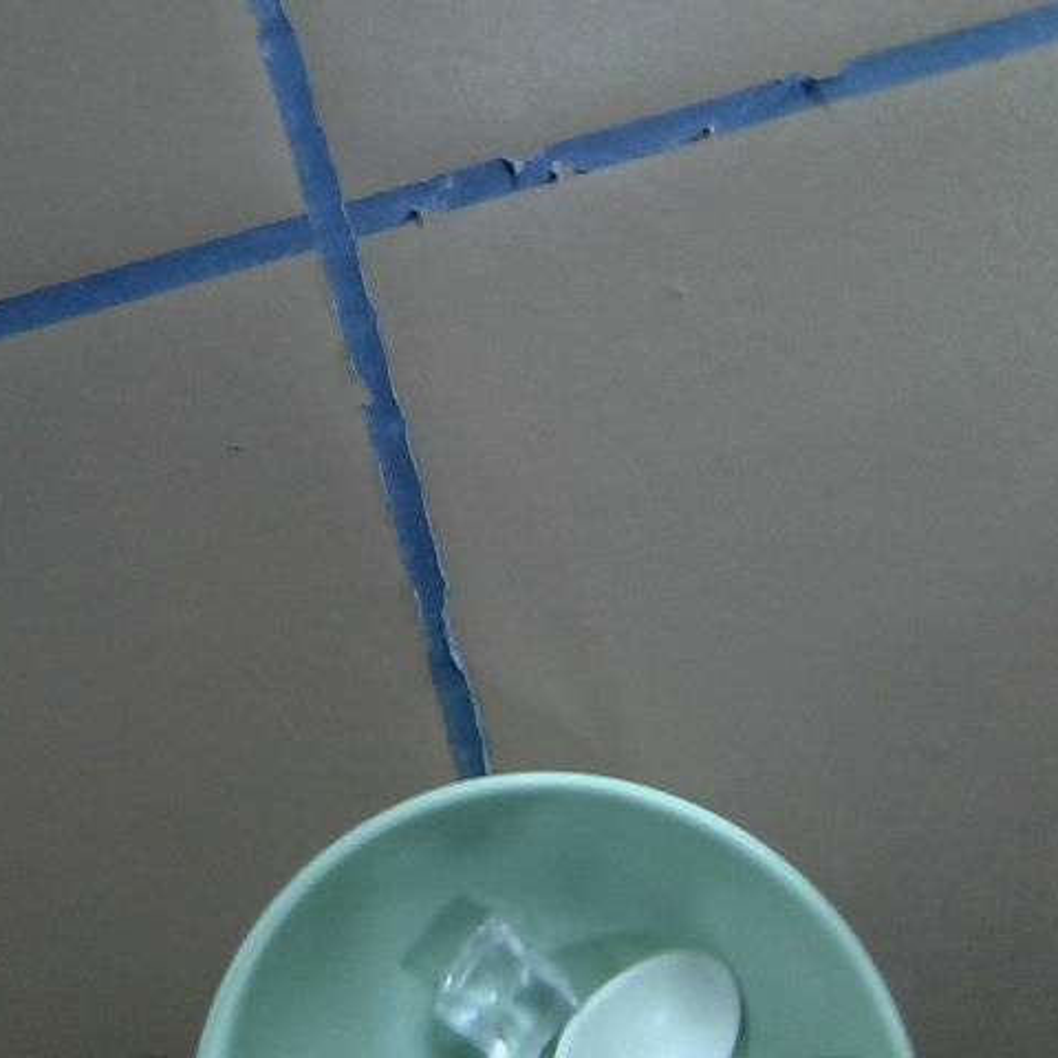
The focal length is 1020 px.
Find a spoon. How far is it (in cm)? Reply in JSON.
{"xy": [668, 1008], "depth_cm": 22.8}
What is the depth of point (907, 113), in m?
0.259
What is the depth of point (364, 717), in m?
0.250
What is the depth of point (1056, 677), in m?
0.244
